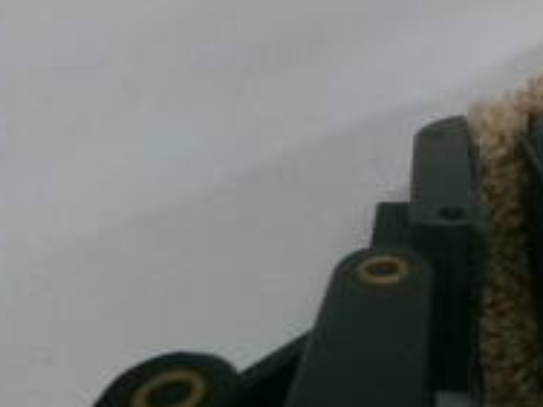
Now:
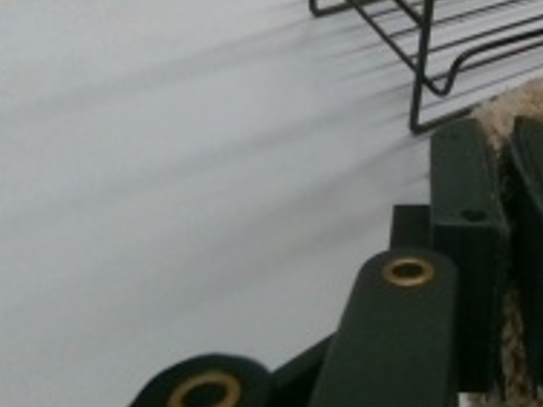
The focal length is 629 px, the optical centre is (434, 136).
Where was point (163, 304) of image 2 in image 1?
[219, 61]
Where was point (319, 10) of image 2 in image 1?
out of view
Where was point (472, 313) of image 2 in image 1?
on the gripper
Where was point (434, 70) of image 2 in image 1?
out of view
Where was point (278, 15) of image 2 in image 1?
out of view
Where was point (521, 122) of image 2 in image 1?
on the gripper
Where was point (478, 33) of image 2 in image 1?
out of view
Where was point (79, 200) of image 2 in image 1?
out of view
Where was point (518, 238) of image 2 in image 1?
on the gripper
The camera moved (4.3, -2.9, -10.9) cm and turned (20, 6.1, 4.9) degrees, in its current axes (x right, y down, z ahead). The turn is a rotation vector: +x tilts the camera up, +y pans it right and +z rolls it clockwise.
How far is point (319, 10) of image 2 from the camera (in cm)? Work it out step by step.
Same point in image 1: out of view, so can't triangulate
Estimated depth ≈ 35.8 cm
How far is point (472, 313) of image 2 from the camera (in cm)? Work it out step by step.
Same point in image 1: it moves with the camera, so can't triangulate
Estimated depth ≈ 7.9 cm
